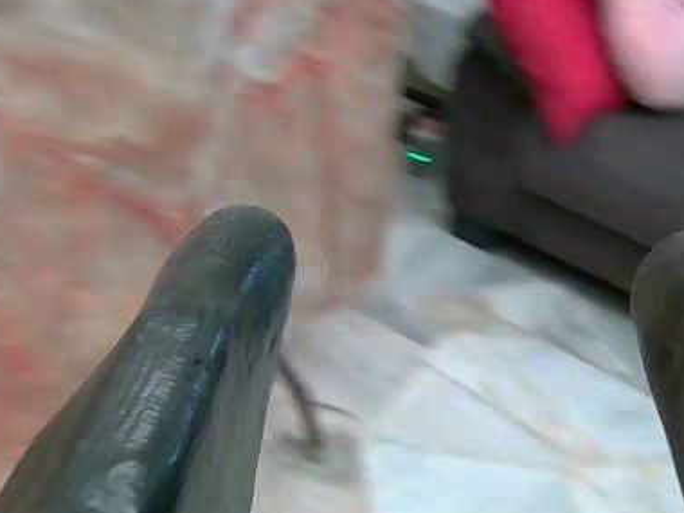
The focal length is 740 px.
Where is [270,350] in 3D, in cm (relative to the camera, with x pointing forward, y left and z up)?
(9.6, 0.9, -1.2)

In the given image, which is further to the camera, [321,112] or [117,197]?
[321,112]

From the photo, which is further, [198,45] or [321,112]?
[321,112]

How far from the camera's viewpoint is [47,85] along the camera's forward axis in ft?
2.063

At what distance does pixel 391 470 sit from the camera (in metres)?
1.108

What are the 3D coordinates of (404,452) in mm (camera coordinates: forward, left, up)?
(1140, -97, -306)

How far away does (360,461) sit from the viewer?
111.7cm

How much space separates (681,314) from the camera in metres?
0.086

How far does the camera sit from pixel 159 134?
734 millimetres

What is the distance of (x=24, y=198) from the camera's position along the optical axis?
2.133 ft

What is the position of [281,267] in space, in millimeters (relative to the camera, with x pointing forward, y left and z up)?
(98, 8, -1)

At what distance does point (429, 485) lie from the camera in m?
1.088

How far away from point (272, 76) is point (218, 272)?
30.38 inches

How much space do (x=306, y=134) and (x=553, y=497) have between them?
653mm

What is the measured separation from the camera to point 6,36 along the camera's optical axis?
588 millimetres

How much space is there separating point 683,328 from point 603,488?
112.9 cm

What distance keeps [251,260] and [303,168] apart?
835 millimetres

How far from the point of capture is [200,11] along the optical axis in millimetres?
719

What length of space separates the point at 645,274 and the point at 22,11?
60.5cm

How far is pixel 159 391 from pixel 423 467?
110.9 centimetres

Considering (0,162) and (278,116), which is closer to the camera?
(0,162)
